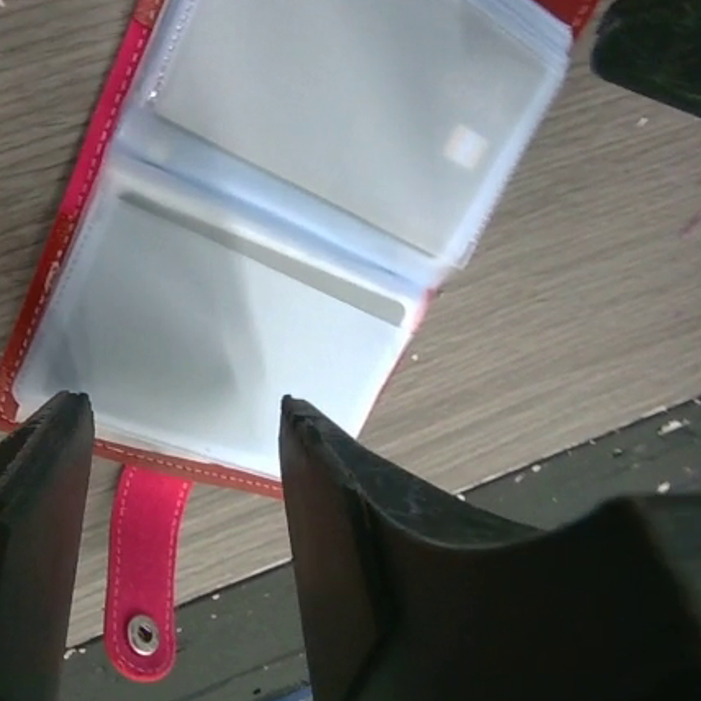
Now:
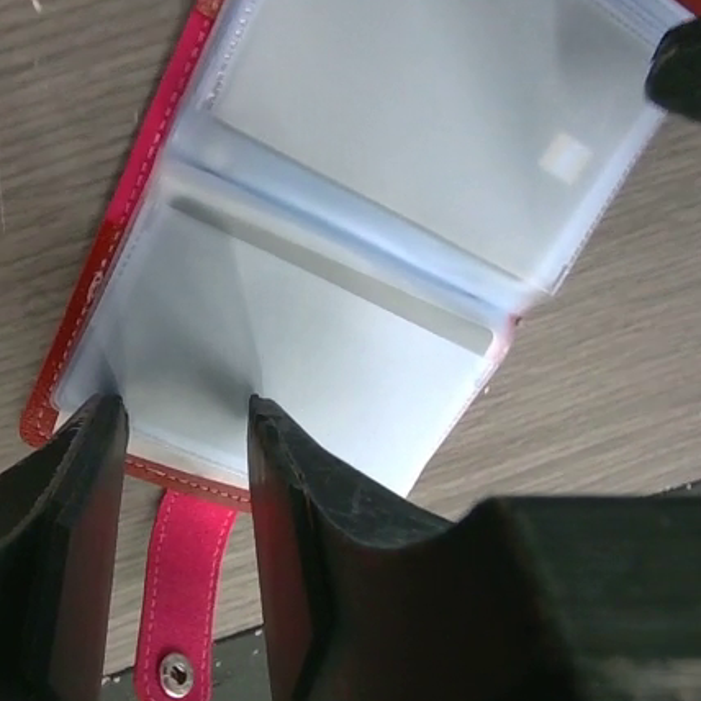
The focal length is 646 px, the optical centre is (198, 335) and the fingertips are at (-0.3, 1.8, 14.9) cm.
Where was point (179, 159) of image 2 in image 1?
[126, 154]
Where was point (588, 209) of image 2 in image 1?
[487, 193]
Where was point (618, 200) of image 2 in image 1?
[516, 184]
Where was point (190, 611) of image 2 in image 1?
[153, 577]
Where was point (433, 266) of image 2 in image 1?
[357, 247]
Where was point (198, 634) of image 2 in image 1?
[161, 598]
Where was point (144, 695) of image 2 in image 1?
[114, 653]
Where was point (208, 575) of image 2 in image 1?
[168, 544]
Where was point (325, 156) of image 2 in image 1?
[259, 145]
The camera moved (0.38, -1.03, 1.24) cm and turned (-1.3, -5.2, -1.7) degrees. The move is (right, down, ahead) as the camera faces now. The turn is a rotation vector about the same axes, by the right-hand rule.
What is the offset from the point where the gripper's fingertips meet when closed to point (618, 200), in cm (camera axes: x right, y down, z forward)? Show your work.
Match in image 1: (516, 184)
Lens distortion: small
Without the rotation = (516, 184) rotated by (1.3, 5.2, 1.7) degrees = (599, 171)
Disparity in y = 171 - 200 = -29 px
Pixels from centre = 171 - 335 = -164 px
Depth = (focal length * move down - pixels from centre * move ahead) / disparity = (646 * (-1.03) - (-164) * 1.24) / (-29) = (-665.38 - (-203.36)) / (-29) = -462.02 / (-29) = 15.9 cm
Right of the camera ≈ 10.5 cm
Down from the camera ≈ -3.4 cm
Offset = (right, down, depth) - fingertips = (10.5, -3.4, 15.9) - (-0.3, 1.8, 14.9) = (10.8, -5.2, 1.0) cm
Between the fingers? no
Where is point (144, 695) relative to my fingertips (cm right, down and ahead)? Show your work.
Match in image 1: (114, 653)
Lens distortion: small
Without the rotation = (114, 653) rotated by (1.3, 5.2, 1.7) degrees = (165, 631)
Disparity in y = 631 - 695 = -64 px
Pixels from centre = 631 - 335 = 296 px
Depth = (focal length * move down - pixels from centre * move ahead) / disparity = (646 * (-1.03) - 296 * 1.24) / (-64) = (-665.38 - 367.04) / (-64) = -1032.42 / (-64) = 16.1 cm
Right of the camera = (x - centre x) * depth / focal length = (144 - 198) * 16.1 / 646 = -1.3 cm
Down from the camera = (y - centre y) * depth / focal length = (695 - 335) * 16.1 / 646 = 9.0 cm
Offset = (right, down, depth) - fingertips = (-1.3, 9.0, 16.1) - (-0.3, 1.8, 14.9) = (-1.0, 7.2, 1.2) cm
Between the fingers? no
